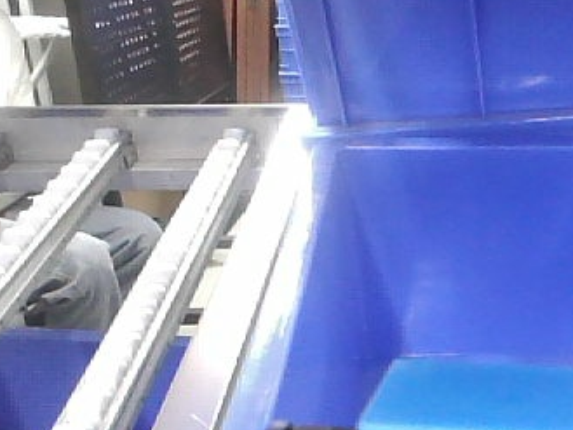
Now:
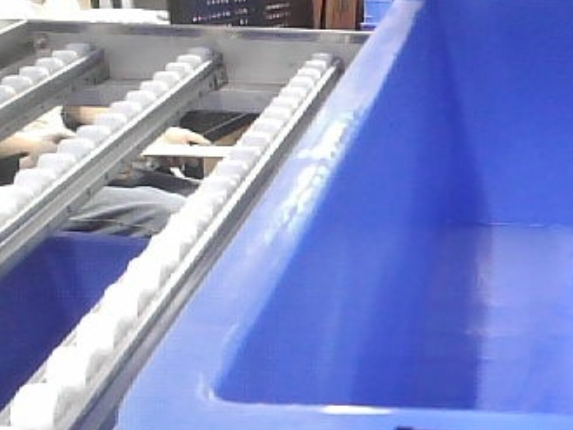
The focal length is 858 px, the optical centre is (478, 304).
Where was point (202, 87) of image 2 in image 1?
[114, 170]
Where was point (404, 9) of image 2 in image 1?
[309, 196]
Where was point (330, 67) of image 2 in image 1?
[243, 143]
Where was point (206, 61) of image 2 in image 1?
[114, 144]
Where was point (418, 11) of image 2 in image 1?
[323, 197]
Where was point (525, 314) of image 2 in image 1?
out of view
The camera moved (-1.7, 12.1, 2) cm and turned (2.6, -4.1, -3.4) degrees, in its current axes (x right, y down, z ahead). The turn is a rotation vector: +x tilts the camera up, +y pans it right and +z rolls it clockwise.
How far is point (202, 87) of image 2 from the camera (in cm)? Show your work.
In image 1: (114, 170)
Lens distortion: small
Corrected for the turn = (114, 170) rotated by (-2.6, 4.1, 3.4) degrees = (194, 194)
Parallax in y = 194 - 87 = 107 px
Pixels from centre = 194 - 304 = -110 px
Depth = (focal length * move down - pixels from centre * move ahead) / parallax = (858 * 12.1 - (-110) * 2) / 107 = (10381.8 - (-220)) / 107 = 10601.8 / 107 = 99.1 cm
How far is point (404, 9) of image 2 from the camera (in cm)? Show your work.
In image 1: (309, 196)
Lens distortion: small
Corrected for the turn = (309, 196) rotated by (-2.6, 4.1, 3.4) degrees = (378, 228)
Parallax in y = 228 - 9 = 219 px
Pixels from centre = 228 - 304 = -76 px
Depth = (focal length * move down - pixels from centre * move ahead) / parallax = (858 * 12.1 - (-76) * 2) / 219 = (10381.8 - (-152)) / 219 = 10533.8 / 219 = 48.1 cm
